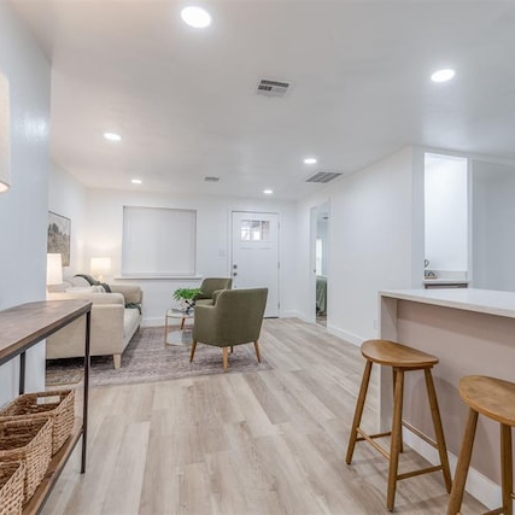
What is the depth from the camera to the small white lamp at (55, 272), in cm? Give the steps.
Edge pixels: (54, 253), (54, 286)
Actual span across the line of sight ≈ 31.9 cm
Apparent span = 286 - 253 = 33 px
Focal length ≈ 330 px
Distance from the camera = focal length · actual span / apparent span = 330 · 31.9 / 33 = 319.0 cm
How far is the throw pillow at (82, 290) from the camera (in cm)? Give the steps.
Edge pixels: (65, 289), (94, 289)
Actual span across the line of sight ≈ 32.6 cm
Apparent span = 94 - 65 = 29 px
Distance from the camera = focal length · actual span / apparent span = 330 · 32.6 / 29 = 371.0 cm
